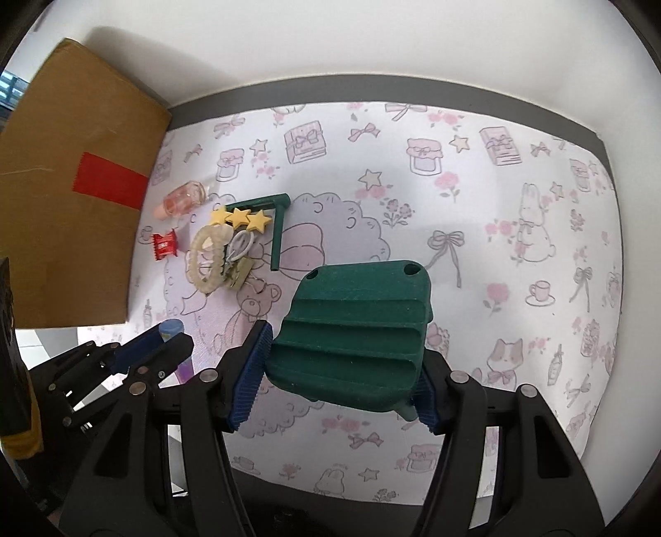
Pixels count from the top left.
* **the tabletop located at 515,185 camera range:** 18 centimeters
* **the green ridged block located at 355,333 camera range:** 10 centimeters
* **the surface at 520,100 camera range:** 18 centimeters
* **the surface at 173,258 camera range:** 23 centimeters
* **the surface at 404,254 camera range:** 19 centimeters
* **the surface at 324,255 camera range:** 20 centimeters
